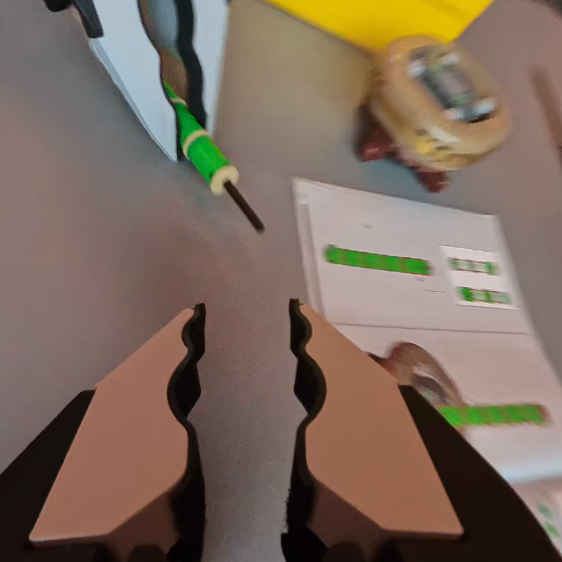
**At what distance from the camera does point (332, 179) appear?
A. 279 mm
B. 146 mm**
A.

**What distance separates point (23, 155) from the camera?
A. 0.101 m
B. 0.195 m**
B.

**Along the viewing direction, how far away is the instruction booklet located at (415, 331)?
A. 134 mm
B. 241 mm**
B.

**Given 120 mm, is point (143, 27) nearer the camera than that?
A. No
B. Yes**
A.

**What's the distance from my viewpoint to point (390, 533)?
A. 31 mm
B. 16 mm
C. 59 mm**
C.

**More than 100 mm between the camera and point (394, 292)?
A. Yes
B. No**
A.

